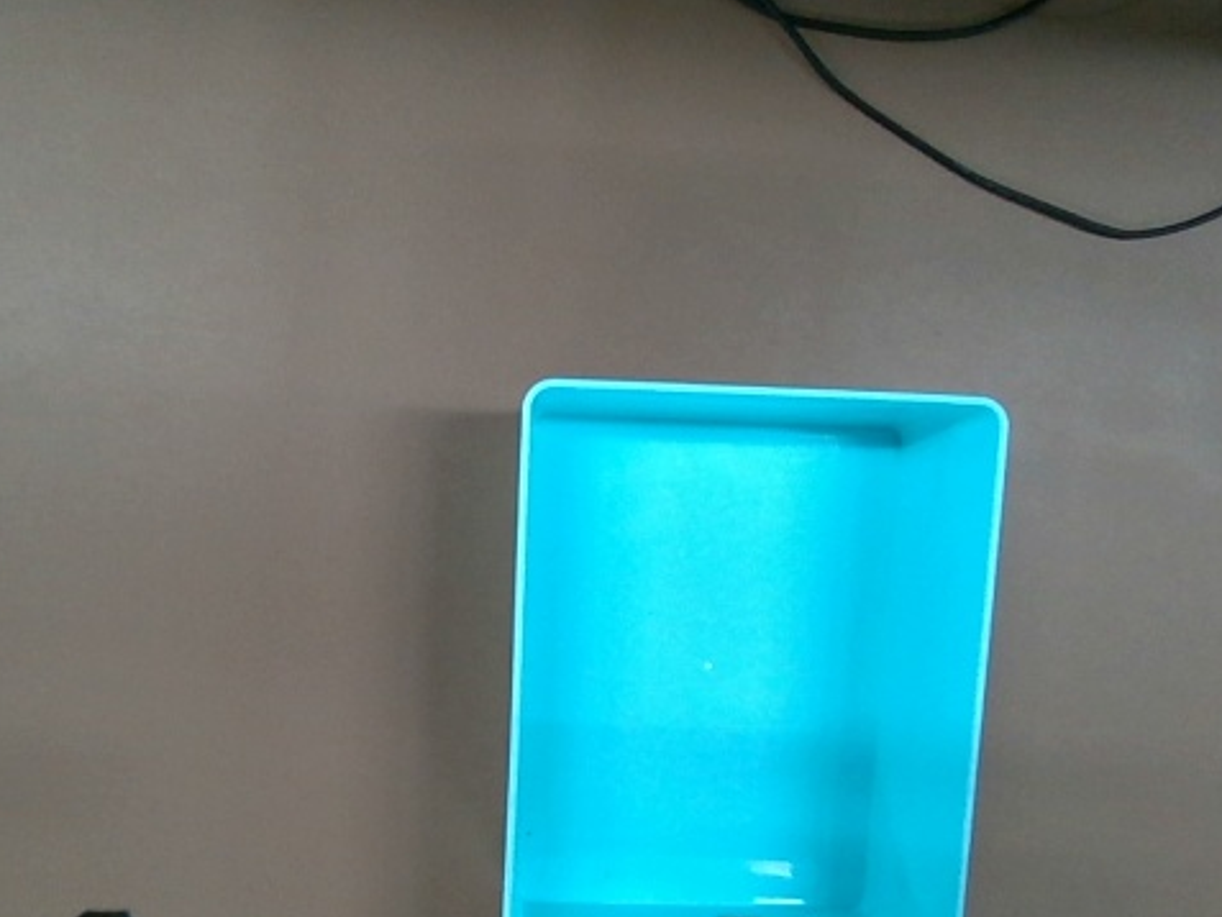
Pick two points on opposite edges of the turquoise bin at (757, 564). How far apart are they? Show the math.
Actual size ≈ 25.4 cm
Edge pixels: (514, 689), (980, 708)
Apparent size = √((980 − 514)² + (708 − 689)²) = 466 px
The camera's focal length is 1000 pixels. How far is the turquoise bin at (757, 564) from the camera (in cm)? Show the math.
Depth = focal length × actual size / apparent size = 1000 × 25.4 / 466 = 54.5 cm
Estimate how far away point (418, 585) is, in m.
0.590
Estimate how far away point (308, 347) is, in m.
0.572
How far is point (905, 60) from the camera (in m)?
0.565
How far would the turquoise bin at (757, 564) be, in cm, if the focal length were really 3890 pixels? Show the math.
Depth = focal length × actual size / apparent size = 3890 × 25.4 / 466 = 212.0 cm
